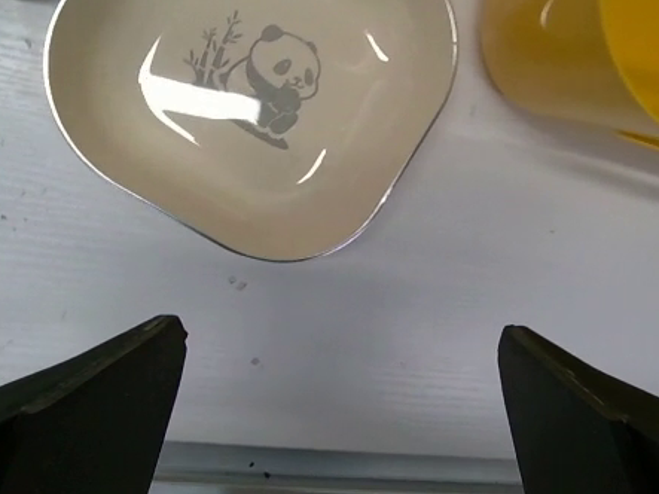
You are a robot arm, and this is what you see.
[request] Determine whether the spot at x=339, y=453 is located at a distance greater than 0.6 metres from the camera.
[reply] No
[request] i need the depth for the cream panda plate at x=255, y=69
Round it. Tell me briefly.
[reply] 0.26 metres from the camera.
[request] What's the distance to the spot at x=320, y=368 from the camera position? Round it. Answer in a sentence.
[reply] It's 0.29 metres away.
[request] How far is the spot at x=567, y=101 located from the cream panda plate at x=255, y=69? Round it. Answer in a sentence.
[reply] It comes to 0.13 metres.
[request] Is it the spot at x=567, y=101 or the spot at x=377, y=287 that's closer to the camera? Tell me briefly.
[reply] The spot at x=567, y=101, it seems.
